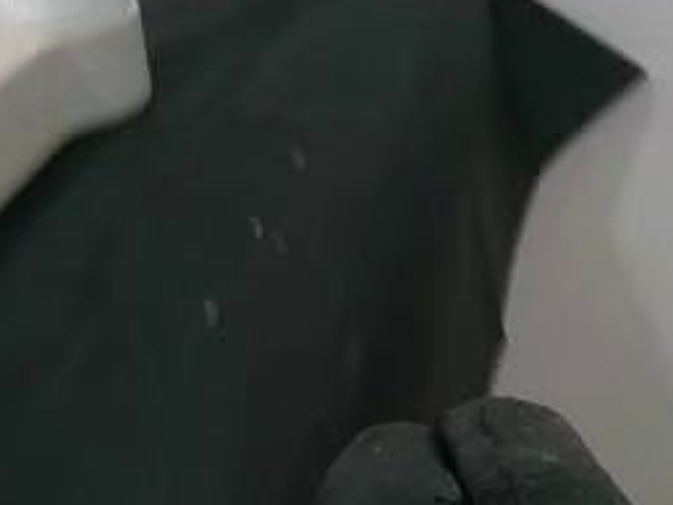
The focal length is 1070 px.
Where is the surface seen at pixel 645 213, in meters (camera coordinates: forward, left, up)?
(0.624, -0.182, 0.021)

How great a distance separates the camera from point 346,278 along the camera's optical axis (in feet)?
0.94

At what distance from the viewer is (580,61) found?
1.745 feet

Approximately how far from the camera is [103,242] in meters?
0.30

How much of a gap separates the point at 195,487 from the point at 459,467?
0.459ft

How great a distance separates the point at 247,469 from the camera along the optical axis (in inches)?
8.55

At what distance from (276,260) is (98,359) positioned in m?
0.06

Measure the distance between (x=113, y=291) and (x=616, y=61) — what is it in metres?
0.34

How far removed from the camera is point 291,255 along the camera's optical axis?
292 millimetres

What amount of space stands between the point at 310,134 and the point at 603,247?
1.063ft

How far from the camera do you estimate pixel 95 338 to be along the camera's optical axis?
262 mm

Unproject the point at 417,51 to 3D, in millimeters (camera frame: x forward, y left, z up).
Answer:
(431, -33, 78)

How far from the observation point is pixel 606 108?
21.43 inches

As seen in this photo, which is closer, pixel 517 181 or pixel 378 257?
pixel 378 257

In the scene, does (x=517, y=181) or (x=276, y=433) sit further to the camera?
(x=517, y=181)

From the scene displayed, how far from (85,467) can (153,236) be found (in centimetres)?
9.5

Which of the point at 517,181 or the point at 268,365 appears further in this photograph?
the point at 517,181

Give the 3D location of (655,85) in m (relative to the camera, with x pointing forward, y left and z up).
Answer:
(0.583, -0.174, 0.089)

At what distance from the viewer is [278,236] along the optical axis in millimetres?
301

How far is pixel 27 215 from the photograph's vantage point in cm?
32.2

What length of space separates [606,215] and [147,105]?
1.073 feet
